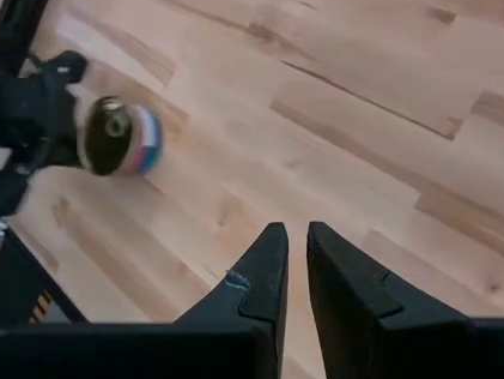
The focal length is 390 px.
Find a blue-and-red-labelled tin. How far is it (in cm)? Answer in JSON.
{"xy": [120, 136], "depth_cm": 40.6}
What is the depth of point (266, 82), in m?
0.370
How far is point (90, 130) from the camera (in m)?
0.405
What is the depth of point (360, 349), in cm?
6.7
